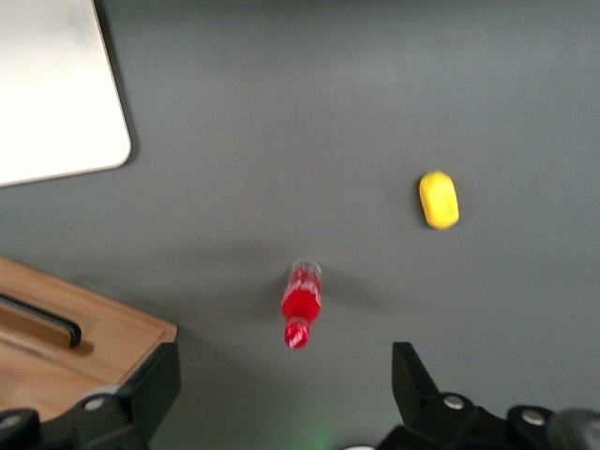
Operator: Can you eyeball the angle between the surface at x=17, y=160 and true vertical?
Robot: ~89°
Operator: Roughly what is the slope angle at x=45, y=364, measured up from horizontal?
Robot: ~85°
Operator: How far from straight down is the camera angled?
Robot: ~15°
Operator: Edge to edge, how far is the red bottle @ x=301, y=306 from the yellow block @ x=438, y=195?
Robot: ~0.17 metres
